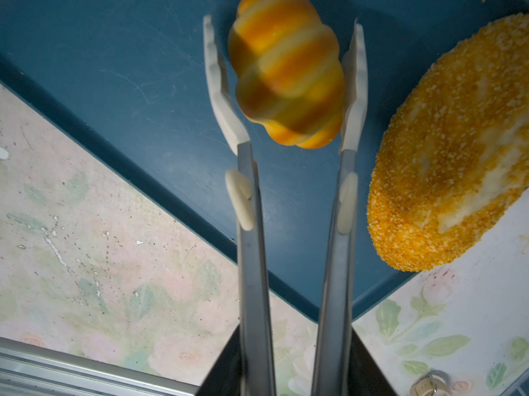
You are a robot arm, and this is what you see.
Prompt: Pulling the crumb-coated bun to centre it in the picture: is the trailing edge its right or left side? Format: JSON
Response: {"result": "right"}

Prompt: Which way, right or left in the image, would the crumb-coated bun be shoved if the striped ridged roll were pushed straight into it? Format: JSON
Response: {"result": "right"}

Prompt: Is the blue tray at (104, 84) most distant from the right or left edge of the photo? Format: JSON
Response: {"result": "right"}

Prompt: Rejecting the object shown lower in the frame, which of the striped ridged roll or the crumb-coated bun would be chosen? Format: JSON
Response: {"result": "the striped ridged roll"}

